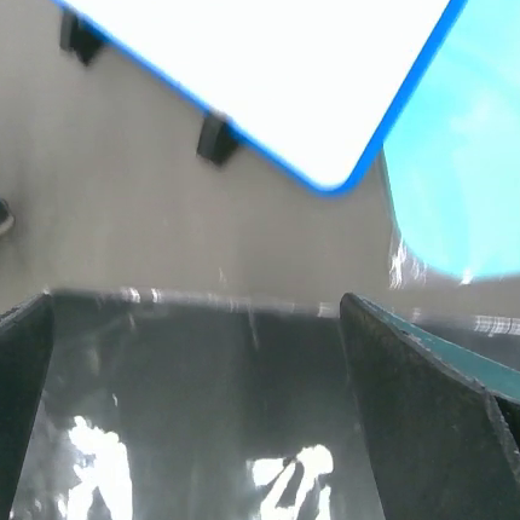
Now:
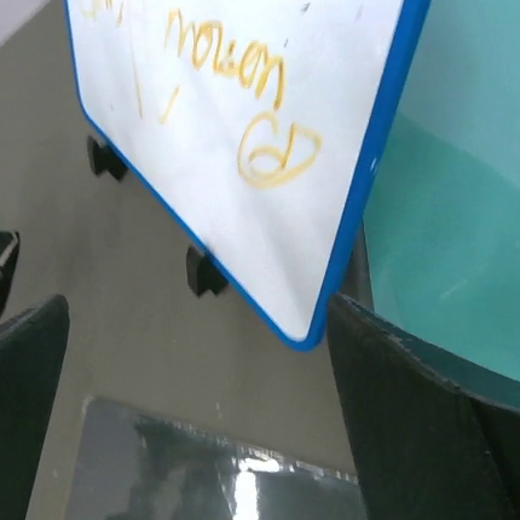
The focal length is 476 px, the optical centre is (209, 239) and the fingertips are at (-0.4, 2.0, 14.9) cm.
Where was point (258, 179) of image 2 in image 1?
[295, 30]
